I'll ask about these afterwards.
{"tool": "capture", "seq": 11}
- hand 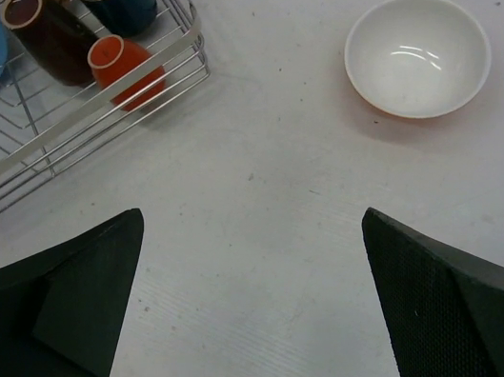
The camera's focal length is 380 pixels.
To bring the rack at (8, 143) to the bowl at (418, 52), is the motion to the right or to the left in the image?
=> right
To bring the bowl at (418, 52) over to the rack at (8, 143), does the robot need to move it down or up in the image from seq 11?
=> down
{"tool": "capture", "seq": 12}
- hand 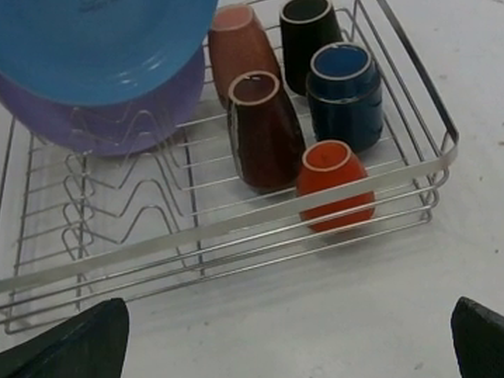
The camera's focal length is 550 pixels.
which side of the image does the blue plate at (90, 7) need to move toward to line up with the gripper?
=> right
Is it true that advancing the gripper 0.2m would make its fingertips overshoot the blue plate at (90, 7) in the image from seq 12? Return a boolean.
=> false
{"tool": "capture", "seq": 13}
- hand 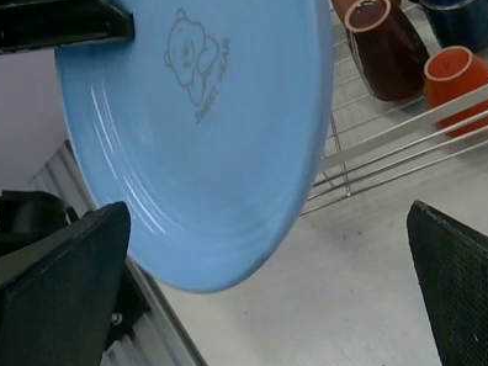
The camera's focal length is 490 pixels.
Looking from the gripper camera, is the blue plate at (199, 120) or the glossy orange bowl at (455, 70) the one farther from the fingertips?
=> the glossy orange bowl
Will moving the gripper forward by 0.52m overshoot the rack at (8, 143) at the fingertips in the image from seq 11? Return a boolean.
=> true
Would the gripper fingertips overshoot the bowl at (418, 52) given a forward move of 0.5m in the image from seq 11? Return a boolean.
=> true
